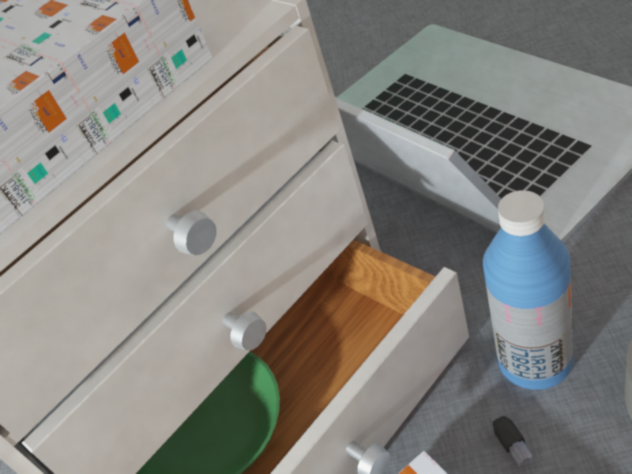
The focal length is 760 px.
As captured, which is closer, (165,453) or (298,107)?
(298,107)

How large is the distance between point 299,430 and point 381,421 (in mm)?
82

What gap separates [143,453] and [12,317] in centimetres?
16.6

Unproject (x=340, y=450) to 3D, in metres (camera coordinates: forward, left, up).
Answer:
(0.558, -0.018, -0.157)

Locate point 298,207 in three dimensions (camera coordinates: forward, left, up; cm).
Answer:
(56.2, 1.3, 2.2)

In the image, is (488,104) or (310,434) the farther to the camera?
(488,104)

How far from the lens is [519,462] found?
573 mm

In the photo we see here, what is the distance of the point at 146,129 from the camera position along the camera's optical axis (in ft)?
1.478

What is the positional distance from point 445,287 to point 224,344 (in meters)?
0.176

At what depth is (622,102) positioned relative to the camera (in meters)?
0.808

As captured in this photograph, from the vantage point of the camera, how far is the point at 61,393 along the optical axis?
0.457m

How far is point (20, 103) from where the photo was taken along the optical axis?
39.9 centimetres

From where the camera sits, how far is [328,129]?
1.825 feet

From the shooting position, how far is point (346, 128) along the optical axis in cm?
67.6

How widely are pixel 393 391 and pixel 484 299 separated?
156 millimetres

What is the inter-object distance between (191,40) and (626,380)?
402 mm

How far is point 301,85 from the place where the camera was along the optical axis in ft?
1.702

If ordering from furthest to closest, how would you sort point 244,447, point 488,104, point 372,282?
point 488,104 > point 372,282 > point 244,447

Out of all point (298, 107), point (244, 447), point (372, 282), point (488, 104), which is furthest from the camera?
point (488, 104)

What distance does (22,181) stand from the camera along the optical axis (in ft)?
1.364

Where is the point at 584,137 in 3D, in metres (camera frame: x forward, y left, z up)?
(0.786, -0.279, 0.103)

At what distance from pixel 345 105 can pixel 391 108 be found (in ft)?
1.029
